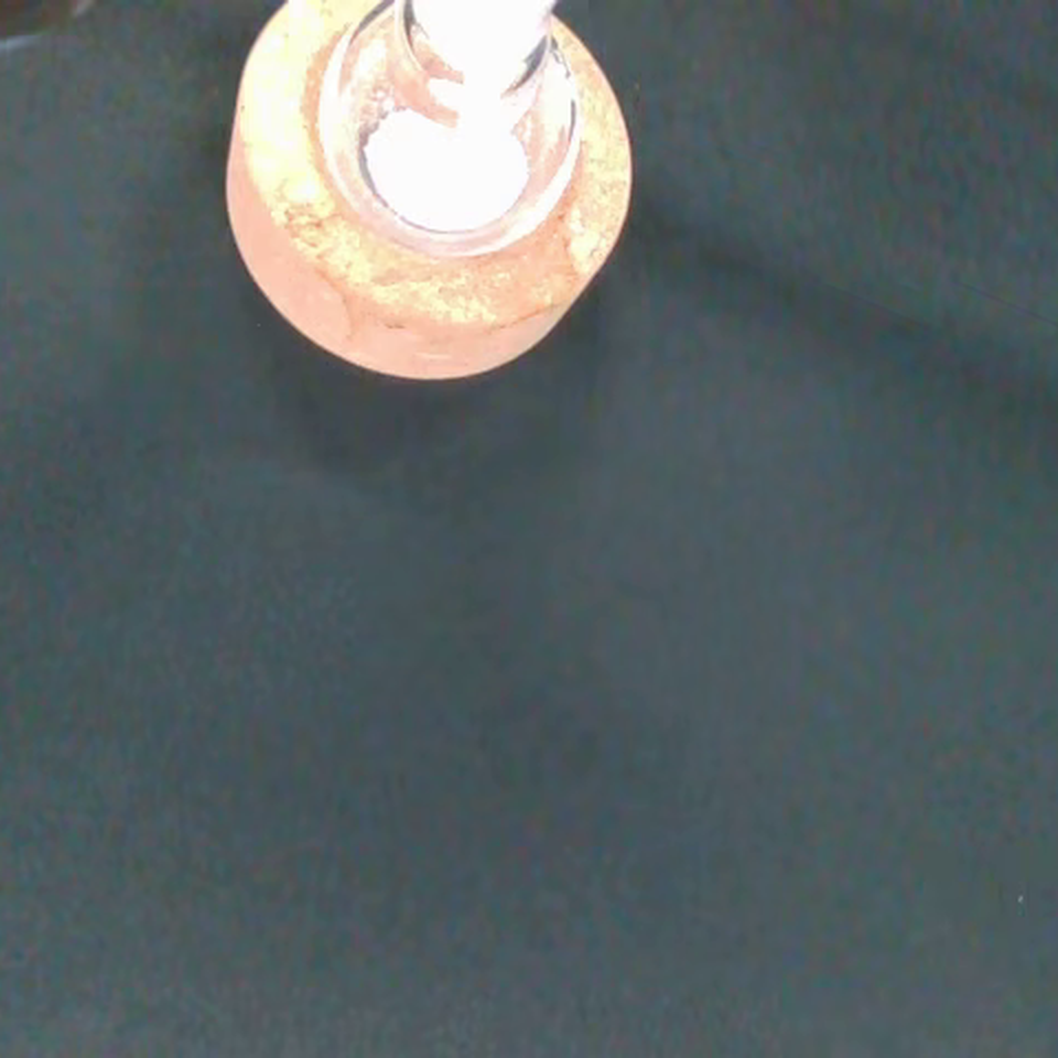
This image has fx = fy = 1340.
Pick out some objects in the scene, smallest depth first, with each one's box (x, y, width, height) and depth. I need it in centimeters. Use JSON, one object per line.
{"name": "clear glass object", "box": [317, 0, 263, 256], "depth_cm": 25.0}
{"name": "round cork stand", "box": [227, 0, 403, 379], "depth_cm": 25.4}

